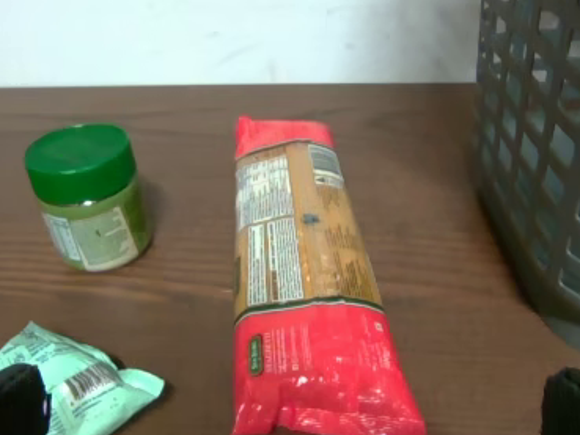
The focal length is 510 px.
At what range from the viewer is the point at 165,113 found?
1.828 ft

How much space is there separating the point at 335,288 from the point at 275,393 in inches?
2.82

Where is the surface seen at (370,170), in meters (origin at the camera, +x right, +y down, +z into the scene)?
(0.071, -0.042, 0.452)

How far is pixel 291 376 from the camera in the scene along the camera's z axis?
0.248m

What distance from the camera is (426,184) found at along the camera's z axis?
43.0 cm

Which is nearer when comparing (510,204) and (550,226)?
(550,226)

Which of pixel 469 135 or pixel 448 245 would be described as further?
pixel 469 135

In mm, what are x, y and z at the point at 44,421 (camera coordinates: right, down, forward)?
(-47, 39, 98)

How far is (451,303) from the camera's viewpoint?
1.053 feet

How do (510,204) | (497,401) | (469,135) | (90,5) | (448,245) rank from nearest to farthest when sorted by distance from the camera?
(497,401) → (510,204) → (448,245) → (469,135) → (90,5)

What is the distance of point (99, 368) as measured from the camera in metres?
0.249

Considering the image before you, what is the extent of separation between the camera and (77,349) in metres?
0.256

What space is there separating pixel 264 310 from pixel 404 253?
126mm

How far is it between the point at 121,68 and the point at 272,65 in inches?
7.18

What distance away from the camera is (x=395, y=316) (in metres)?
0.315

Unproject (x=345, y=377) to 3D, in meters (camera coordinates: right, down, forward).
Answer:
(0.027, 0.077, 0.247)

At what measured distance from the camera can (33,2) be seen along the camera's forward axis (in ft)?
1.865

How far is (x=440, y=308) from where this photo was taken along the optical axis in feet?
1.046

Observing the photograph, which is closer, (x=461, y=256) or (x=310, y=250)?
(x=310, y=250)

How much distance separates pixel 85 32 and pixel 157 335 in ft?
1.405

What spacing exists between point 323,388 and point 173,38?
472 millimetres

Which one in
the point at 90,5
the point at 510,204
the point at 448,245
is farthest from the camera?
the point at 90,5

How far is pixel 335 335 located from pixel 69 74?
1.697 ft
